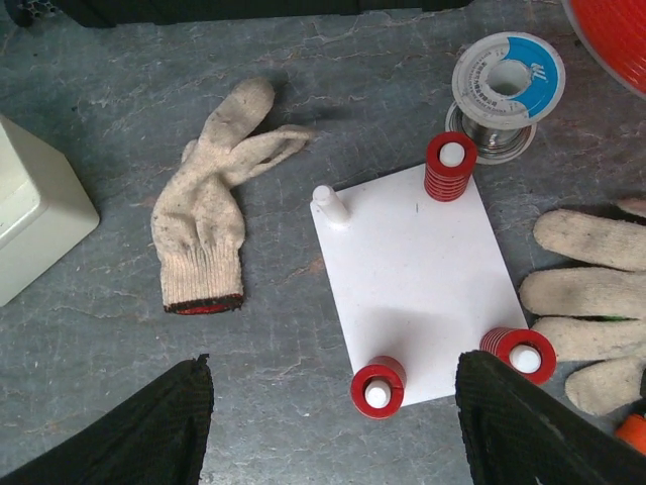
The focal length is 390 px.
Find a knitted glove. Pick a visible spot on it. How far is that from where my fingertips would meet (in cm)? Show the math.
Where the fingertips would meet: at (323, 376), depth ~ 9.6 cm
Knitted glove: at (206, 218), depth ~ 30.8 cm
Ahead = object depth - fingertip depth = 30.8 - 9.6 = 21.2 cm
Right of the fingertips ~ -9.0 cm
Down from the fingertips ~ -5.0 cm
Straight-line distance = sqrt(ahead**2 + right**2 + down**2) = sqrt(21.2**2 + (-9.0)**2 + (-5.0)**2) = 23.6 cm
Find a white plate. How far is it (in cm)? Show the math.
Pixel: (420, 274)
Edge pixels: (393, 173), (452, 394)
Size in pixels = sqrt((452 - 393)**2 + (394 - 173)**2) = 229 px
True size ~ 15.9 cm
Distance = focal length * true size / size in pixels = 390 * 15.9 / 229 = 27.1 cm
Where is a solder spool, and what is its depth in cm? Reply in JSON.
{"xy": [506, 86], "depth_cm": 24.2}
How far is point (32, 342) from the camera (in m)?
0.349
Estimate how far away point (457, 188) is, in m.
0.253
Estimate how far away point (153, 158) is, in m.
0.358
